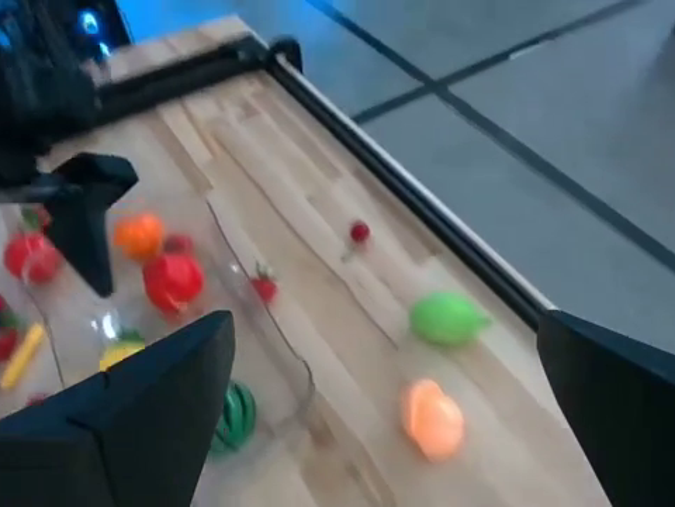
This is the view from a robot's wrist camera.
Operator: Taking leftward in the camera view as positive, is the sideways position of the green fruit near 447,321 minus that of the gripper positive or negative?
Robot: Negative.
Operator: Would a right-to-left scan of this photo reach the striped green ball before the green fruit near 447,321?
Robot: No.
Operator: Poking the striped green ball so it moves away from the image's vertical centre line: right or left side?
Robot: Right.
